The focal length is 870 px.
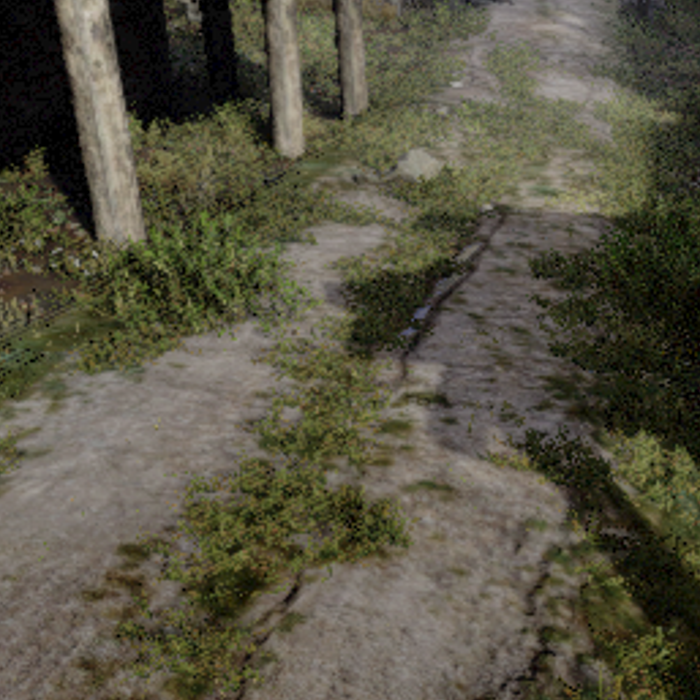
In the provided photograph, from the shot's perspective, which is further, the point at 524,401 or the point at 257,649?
the point at 524,401

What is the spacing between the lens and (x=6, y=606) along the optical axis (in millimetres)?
4156

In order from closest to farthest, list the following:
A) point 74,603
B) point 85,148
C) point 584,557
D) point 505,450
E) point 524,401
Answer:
point 74,603, point 584,557, point 505,450, point 524,401, point 85,148

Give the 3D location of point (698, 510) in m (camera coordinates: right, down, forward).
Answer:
(2.20, 1.01, 5.12)

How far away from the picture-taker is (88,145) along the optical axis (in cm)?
861

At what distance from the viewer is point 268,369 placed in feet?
21.1

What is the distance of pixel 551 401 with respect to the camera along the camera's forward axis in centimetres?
612

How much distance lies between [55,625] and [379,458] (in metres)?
2.07

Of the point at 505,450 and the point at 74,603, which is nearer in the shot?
the point at 74,603

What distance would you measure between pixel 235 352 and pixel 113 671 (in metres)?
3.08

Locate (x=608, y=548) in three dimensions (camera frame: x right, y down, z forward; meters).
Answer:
(1.45, 1.12, 4.62)

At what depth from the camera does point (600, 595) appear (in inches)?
168

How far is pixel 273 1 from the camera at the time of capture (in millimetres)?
11925

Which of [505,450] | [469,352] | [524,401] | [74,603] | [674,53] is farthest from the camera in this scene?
[674,53]

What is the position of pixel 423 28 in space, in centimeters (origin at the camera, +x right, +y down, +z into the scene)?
(200, -785, 2230)

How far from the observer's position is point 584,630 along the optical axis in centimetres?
402

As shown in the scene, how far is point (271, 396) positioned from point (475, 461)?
1.43 meters

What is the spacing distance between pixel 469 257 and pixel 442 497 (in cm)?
439

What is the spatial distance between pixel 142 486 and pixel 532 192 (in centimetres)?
769

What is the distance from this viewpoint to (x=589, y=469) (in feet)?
17.3

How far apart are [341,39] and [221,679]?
12225 mm

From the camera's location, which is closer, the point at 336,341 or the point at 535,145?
the point at 336,341

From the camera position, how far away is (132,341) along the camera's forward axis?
6.67m
